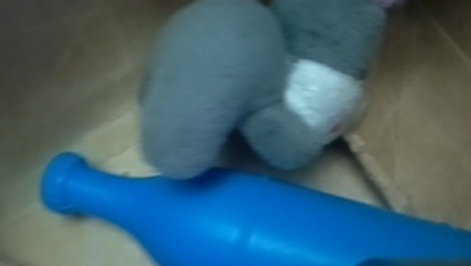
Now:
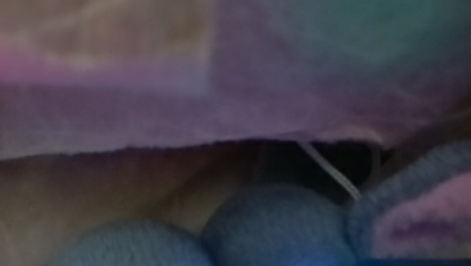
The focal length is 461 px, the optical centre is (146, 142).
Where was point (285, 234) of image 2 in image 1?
out of view
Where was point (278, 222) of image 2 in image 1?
out of view
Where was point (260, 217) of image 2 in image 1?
out of view
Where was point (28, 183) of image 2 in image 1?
out of view
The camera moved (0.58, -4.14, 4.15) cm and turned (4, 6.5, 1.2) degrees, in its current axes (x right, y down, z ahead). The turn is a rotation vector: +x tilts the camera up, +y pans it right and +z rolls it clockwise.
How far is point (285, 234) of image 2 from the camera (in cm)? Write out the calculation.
Same point in image 1: out of view, so can't triangulate
Depth by eye ≈ 6.6 cm
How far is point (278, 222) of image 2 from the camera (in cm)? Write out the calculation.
Same point in image 1: out of view, so can't triangulate
Depth by eye ≈ 6.8 cm
